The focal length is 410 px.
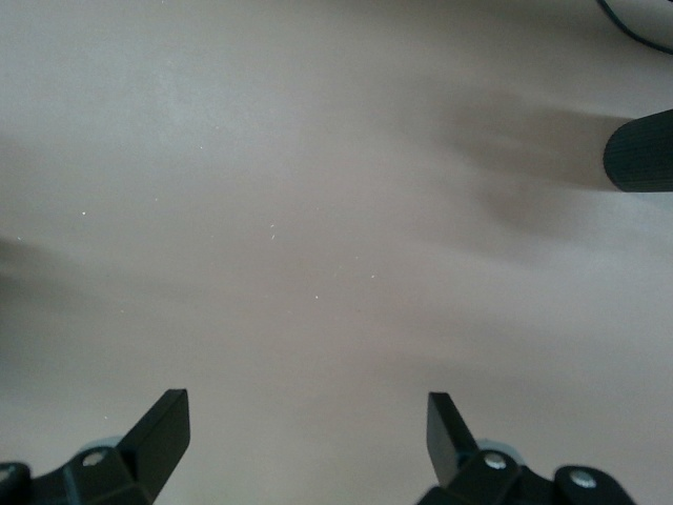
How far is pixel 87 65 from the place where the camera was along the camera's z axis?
0.537 metres

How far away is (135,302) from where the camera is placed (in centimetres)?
58.4

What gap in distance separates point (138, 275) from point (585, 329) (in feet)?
2.105

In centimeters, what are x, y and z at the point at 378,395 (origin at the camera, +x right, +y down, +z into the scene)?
(5.7, 20.7, 59.6)

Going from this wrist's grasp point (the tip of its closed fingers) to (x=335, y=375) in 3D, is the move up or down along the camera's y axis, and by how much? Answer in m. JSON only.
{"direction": "down", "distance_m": 0.116}

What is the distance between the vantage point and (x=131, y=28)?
52.9 cm

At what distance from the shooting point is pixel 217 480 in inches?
24.53

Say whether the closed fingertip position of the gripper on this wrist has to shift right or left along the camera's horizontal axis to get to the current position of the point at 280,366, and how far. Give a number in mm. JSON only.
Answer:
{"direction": "left", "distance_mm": 75}

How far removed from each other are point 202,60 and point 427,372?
0.530m

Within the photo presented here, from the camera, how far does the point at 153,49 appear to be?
533 millimetres

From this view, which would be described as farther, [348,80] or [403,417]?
[403,417]

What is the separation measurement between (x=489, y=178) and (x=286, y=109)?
287mm

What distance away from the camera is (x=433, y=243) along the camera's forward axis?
1.842ft

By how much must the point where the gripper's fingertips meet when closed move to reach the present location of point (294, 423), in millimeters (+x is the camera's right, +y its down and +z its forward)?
(-55, 193, 442)

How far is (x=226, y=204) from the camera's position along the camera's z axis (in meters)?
0.560

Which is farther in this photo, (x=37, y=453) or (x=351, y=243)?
(x=37, y=453)

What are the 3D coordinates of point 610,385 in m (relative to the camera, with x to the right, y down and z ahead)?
(0.394, 0.191, 0.586)

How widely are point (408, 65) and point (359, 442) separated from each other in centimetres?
53.8

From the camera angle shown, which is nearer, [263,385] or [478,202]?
[478,202]

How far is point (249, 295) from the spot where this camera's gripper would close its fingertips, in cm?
43.0

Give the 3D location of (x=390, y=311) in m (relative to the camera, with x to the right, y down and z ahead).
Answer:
(0.073, 0.082, 0.577)

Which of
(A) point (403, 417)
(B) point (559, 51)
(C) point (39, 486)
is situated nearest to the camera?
(C) point (39, 486)

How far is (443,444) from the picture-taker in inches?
4.97

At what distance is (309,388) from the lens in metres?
0.597

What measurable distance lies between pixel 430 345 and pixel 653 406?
1.119 feet

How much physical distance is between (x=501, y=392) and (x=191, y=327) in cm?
46.0

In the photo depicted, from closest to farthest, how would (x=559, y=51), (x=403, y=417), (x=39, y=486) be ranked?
(x=39, y=486)
(x=559, y=51)
(x=403, y=417)
